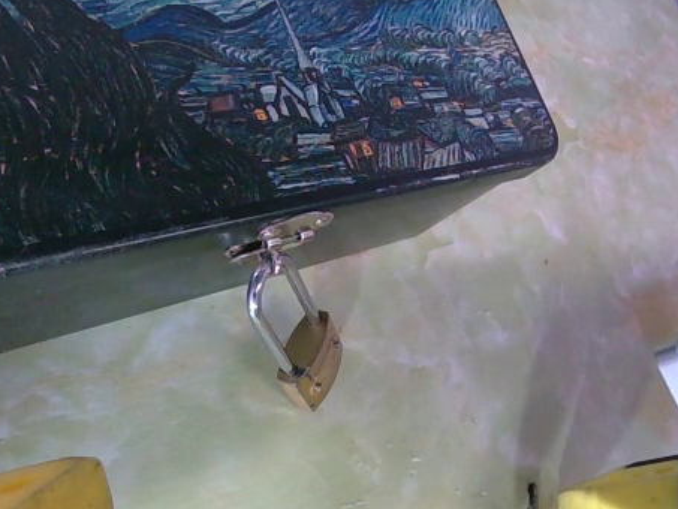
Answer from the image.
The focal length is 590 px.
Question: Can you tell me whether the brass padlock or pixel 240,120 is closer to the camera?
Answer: Pixel 240,120.

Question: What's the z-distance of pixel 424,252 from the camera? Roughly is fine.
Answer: 0.28m.

